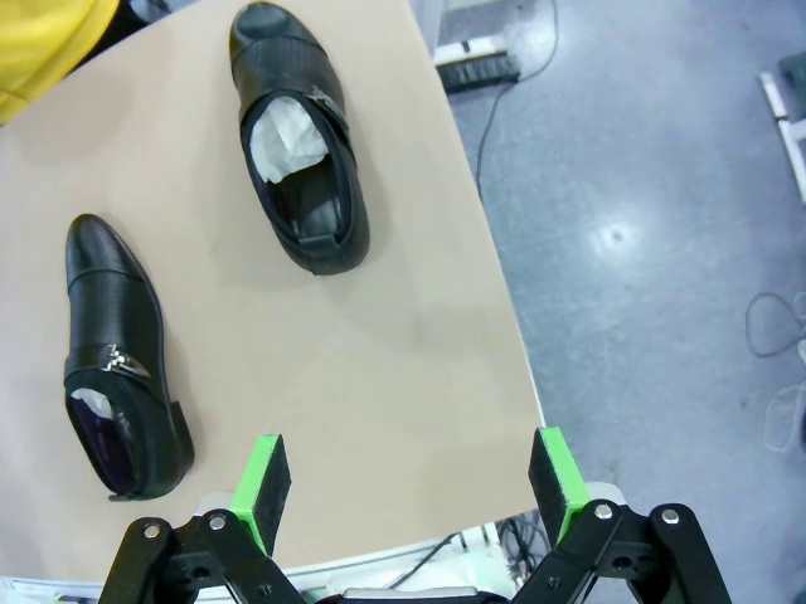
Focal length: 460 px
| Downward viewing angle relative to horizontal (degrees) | 87 degrees |
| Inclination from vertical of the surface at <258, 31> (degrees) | 73 degrees |
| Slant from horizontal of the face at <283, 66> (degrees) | 40 degrees |
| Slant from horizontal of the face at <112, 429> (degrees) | 19 degrees |
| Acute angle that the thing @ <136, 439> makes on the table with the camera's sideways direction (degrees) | 71 degrees |
